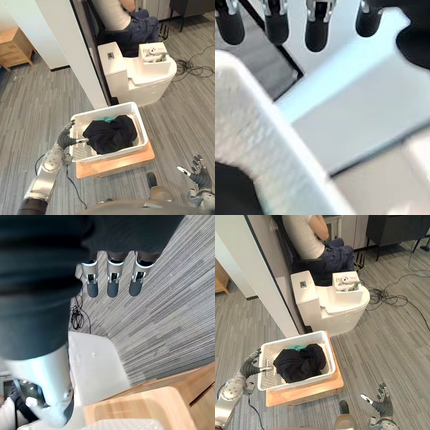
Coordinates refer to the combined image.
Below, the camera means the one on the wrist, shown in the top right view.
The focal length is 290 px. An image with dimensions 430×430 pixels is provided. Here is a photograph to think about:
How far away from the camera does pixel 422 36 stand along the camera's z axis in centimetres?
7.4

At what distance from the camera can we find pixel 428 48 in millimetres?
73

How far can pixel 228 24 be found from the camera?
16.1 cm

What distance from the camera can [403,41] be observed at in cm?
8.0

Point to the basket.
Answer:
(266,119)

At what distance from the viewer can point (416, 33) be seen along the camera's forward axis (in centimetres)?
7.5
